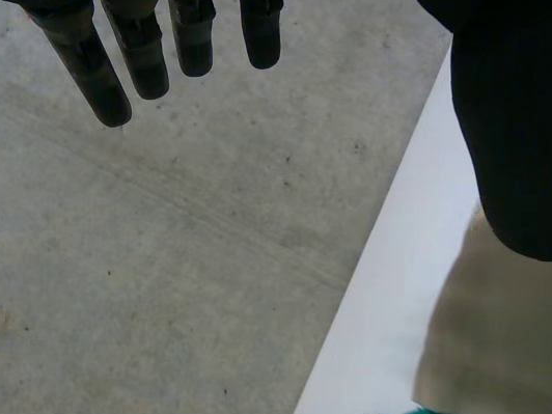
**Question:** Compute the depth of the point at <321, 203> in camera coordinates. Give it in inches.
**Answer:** Around 25.1 inches.

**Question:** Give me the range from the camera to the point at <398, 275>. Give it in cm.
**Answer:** Around 46.0 centimetres.

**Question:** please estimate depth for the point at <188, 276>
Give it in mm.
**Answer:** Around 578 millimetres.

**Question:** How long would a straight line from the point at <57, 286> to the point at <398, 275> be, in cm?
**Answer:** Around 44.3 centimetres.

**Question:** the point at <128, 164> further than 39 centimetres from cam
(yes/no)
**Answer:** Yes.

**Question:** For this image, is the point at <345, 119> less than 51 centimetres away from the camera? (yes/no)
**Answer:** No.

